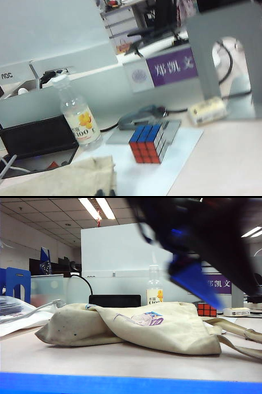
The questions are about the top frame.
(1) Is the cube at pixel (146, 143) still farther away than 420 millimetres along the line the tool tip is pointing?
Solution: no
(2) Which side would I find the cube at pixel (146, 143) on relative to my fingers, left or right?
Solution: Confirmed: right.
